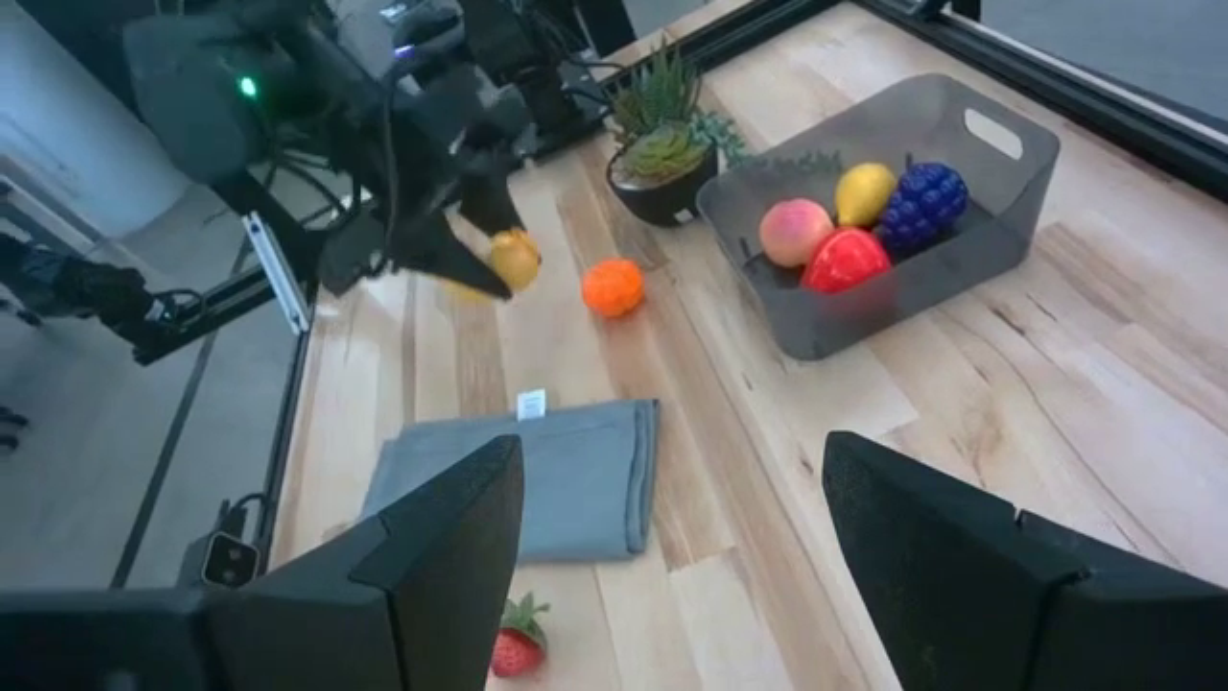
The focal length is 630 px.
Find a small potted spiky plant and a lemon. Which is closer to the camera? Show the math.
Small potted spiky plant: at (676, 137), depth: about 52.7 cm
Lemon: at (868, 183), depth: about 45.2 cm
Compare the depths: 45.2 < 52.7
Closer to the camera: lemon
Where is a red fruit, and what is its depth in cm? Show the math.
Location: (850, 260)
Opposite edges: (803, 276), (880, 242)
Span in pixels = sqrt((880 - 803)^2 + (276 - 242)^2) = 84 px
Physical span: about 5.2 cm
Depth = focal length * physical span / span in pixels = 630 * 5.2 / 84 = 39.0 cm
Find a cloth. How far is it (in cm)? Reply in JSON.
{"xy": [590, 444], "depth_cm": 44.0}
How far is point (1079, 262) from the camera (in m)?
0.395
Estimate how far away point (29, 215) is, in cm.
345.2
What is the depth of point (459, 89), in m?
0.359
